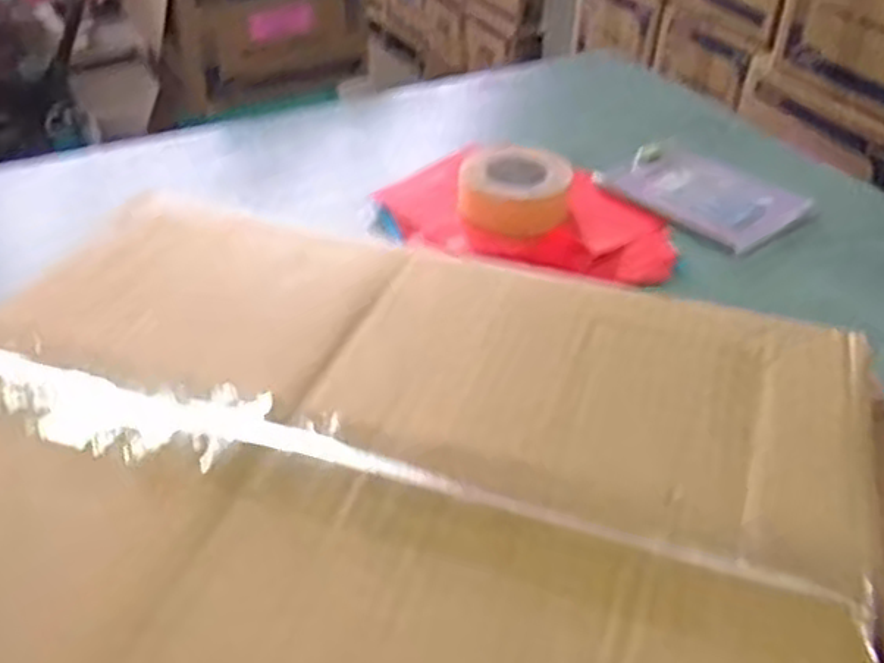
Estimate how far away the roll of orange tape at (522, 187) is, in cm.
111.6
